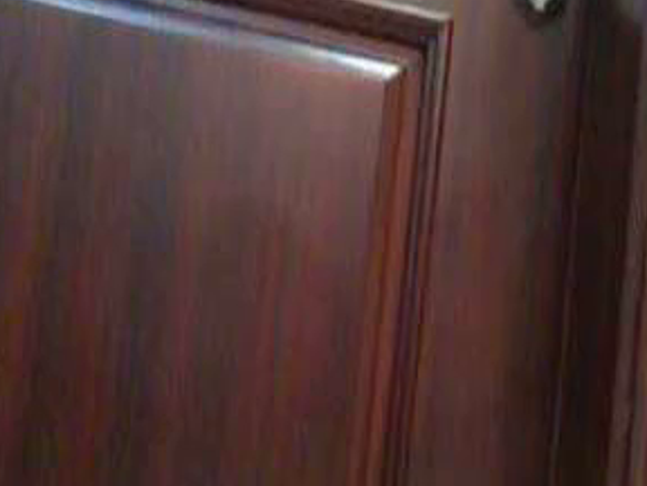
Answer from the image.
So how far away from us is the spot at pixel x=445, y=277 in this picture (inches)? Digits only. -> 22.1
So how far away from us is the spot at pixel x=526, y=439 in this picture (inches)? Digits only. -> 21.8
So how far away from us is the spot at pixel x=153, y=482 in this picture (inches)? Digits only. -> 21.3
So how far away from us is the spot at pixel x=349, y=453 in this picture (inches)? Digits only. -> 21.6
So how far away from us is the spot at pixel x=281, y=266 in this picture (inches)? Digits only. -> 21.9
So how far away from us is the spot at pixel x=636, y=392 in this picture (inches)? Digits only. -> 18.0
